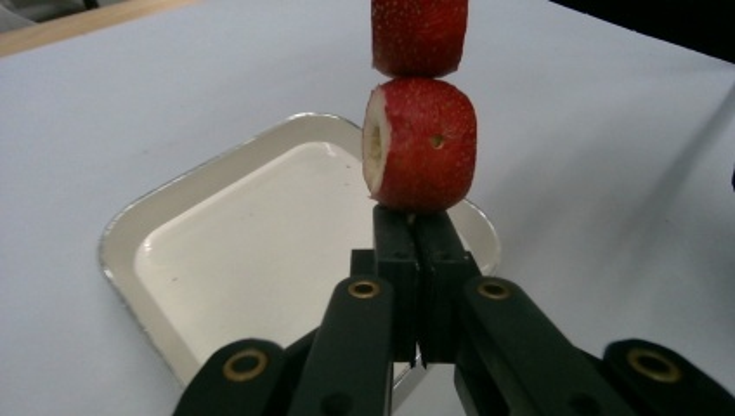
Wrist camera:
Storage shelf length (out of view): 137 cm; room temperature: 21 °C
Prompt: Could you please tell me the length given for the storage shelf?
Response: 137 cm

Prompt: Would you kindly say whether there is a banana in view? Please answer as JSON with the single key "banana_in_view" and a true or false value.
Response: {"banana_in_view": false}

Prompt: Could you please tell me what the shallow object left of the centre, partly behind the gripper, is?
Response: A white tray

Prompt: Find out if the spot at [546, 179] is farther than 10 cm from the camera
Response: yes

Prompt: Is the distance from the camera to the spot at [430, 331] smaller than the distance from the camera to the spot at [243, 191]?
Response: yes

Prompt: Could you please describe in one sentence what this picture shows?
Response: A black gripper is in front of two red, fruit-like pieces stacked one above the other, with an empty white tray on a pale tabletop behind them.

